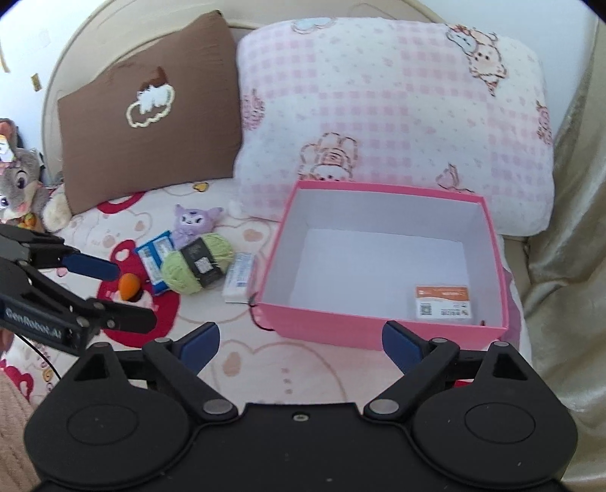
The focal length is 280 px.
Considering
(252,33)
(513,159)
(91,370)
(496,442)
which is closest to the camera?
(496,442)

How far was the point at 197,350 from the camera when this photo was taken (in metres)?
0.108

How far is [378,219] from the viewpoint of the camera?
17.21 inches

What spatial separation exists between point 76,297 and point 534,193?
614 millimetres

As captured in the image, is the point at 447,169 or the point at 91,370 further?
the point at 447,169

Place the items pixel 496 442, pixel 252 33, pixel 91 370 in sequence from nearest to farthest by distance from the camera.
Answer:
pixel 496 442 < pixel 91 370 < pixel 252 33

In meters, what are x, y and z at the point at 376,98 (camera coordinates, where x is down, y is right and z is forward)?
(-0.264, 0.123, 0.389)

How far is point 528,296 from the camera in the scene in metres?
0.550

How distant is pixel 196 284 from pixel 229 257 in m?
0.070

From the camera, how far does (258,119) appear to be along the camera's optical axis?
0.457 meters

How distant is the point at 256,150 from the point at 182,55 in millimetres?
264

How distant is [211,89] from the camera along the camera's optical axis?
17.62 inches

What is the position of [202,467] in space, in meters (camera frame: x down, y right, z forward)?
(0.037, -0.017, 0.038)

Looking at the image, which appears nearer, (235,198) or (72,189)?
(235,198)

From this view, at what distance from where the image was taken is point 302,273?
0.445 metres

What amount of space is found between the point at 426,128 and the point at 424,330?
1.049ft

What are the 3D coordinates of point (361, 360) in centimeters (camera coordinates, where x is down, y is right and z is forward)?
(13.2, 8.1, 35.2)

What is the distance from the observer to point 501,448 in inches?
1.35

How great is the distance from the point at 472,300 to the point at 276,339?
0.969 feet

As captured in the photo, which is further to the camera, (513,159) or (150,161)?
(150,161)

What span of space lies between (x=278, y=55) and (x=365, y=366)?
51.3 cm

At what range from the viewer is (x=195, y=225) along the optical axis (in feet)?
1.629

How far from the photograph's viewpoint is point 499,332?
24.3 cm
